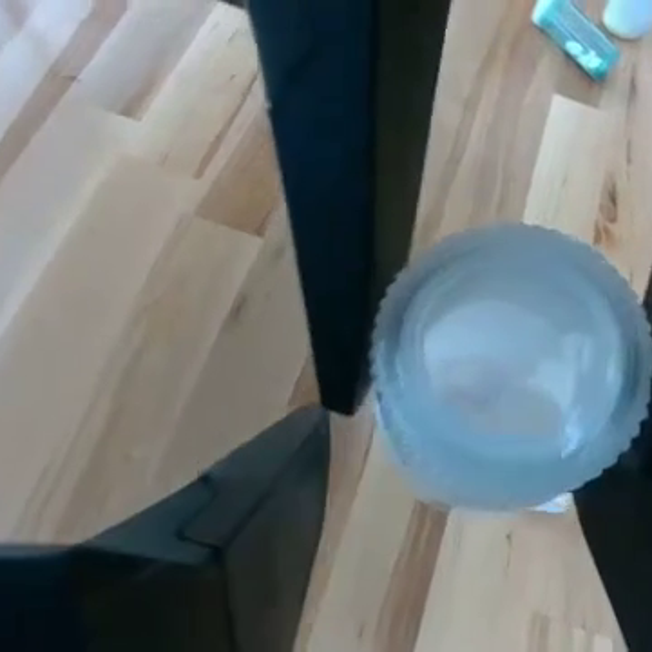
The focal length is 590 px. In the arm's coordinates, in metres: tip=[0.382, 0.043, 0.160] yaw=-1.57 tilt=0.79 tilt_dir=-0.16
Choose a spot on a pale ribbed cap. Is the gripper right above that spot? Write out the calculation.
Pale ribbed cap: at (511, 363)
Going straight down, the gripper lands at: (459, 433)
Error right in the image ≈ -0.003 m
Error up in the image ≈ -0.002 m
Image right, in the arm's axes = (cos(yaw), sin(yaw)) = (cos(-1.57), sin(-1.57)) = (0.001, -1.000)
Image up, in the arm's axes = (-sin(yaw), cos(yaw)) = (1.000, 0.001)
Move = error right × image right + error up × image up = -0.003 × (0.001, -1.000) + (-0.002) × (1.000, 0.001) = (-0.002, 0.003) m
New position = tip + move = (0.382, 0.043) + (-0.002, 0.003) = (0.380, 0.046) m
Distance to move = √((-0.002)² + 0.003²) = 0.004 m
Lined up (within 0.02 m)? 0.004 < 0.02, so yes
